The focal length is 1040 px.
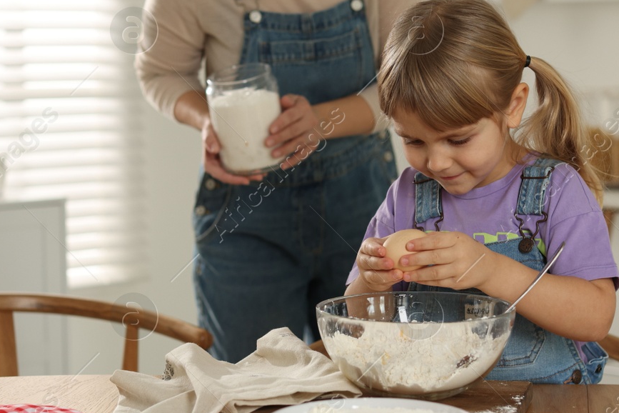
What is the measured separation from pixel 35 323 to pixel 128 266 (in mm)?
588

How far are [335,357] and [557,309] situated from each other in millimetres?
293

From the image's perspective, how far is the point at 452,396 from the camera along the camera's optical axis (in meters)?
1.07

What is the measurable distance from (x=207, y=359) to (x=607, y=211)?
1011 mm

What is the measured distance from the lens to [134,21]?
3.25 metres

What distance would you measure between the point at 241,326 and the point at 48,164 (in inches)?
58.2

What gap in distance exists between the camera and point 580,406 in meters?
1.11

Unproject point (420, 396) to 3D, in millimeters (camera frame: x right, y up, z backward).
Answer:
(110, -189, -1051)

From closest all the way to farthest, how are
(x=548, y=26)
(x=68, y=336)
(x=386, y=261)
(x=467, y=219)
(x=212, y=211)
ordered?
(x=386, y=261), (x=467, y=219), (x=212, y=211), (x=68, y=336), (x=548, y=26)

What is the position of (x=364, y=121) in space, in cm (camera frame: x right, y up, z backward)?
(10, 15, -182)

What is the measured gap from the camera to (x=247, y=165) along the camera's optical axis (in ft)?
5.75

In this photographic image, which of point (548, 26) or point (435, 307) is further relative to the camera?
point (548, 26)

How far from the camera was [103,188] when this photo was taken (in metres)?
3.23

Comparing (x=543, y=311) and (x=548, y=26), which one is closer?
(x=543, y=311)

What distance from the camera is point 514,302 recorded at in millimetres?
1168

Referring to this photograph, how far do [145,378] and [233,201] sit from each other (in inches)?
29.1

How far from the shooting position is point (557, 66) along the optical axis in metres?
3.95

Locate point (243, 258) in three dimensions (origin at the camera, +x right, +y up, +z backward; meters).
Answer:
(-0.12, -0.09, -1.81)

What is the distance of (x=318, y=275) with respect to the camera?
6.15 ft

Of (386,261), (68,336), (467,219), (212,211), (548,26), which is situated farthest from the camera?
(548,26)

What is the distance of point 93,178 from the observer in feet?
10.5

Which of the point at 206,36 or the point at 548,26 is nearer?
the point at 206,36

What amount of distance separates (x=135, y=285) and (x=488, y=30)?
220 centimetres
